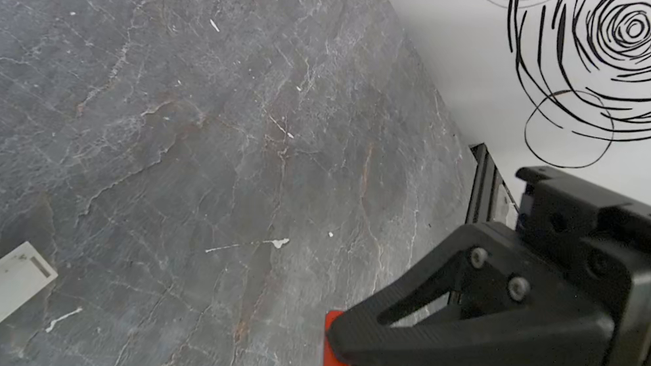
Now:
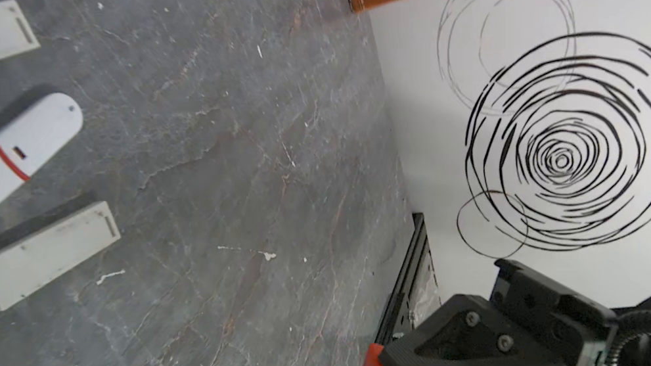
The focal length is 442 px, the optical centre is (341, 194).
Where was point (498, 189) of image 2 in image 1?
[564, 88]
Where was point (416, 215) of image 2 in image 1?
[475, 147]
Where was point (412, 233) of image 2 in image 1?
[474, 168]
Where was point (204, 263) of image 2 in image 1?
[190, 272]
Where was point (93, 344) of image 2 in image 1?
out of view
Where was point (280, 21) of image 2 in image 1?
out of view
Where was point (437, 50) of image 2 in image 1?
out of view
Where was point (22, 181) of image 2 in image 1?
out of view
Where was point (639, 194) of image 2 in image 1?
out of view
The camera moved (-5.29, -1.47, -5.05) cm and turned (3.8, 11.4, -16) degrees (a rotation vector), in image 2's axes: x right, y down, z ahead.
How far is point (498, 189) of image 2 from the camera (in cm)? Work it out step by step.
Match in image 1: (564, 88)
Lens distortion: small
Corrected for the turn = (564, 88) rotated by (-3.8, -11.4, 16) degrees = (476, 173)
Shift in x = 476 - 498 = -22 px
Pixels from centre = 476 - 341 = 135 px
Depth = (focal length * move right - pixels from centre * move ahead) / shift = (442 * (-5.29) - 135 * (-5.05)) / (-22) = (-2338.18 - (-681.75)) / (-22) = -1656.43 / (-22) = 75.3 cm
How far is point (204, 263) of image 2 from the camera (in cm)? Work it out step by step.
Match in image 1: (190, 272)
Lens distortion: small
Corrected for the turn = (190, 272) rotated by (-3.8, -11.4, 16) degrees = (59, 249)
Shift in x = 59 - 204 = -145 px
Pixels from centre = 59 - 341 = -282 px
Depth = (focal length * move right - pixels from centre * move ahead) / shift = (442 * (-5.29) - (-282) * (-5.05)) / (-145) = (-2338.18 - 1424.1) / (-145) = -3762.28 / (-145) = 25.9 cm
